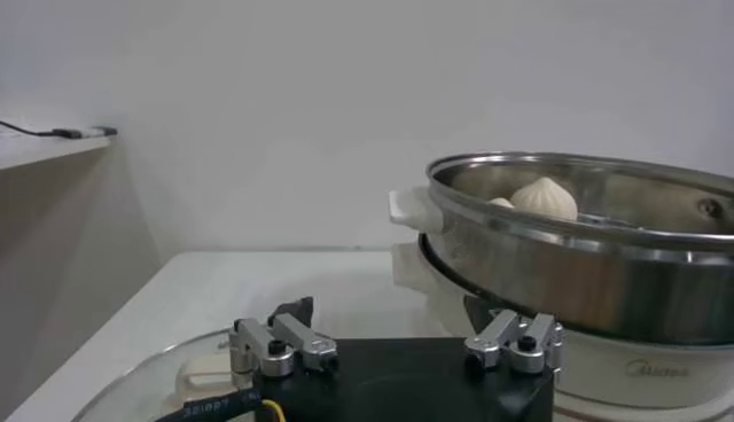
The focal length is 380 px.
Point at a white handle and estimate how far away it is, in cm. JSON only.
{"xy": [416, 212], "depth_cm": 32.3}
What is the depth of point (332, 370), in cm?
15.3
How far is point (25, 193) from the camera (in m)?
0.645
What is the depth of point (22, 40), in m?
0.576
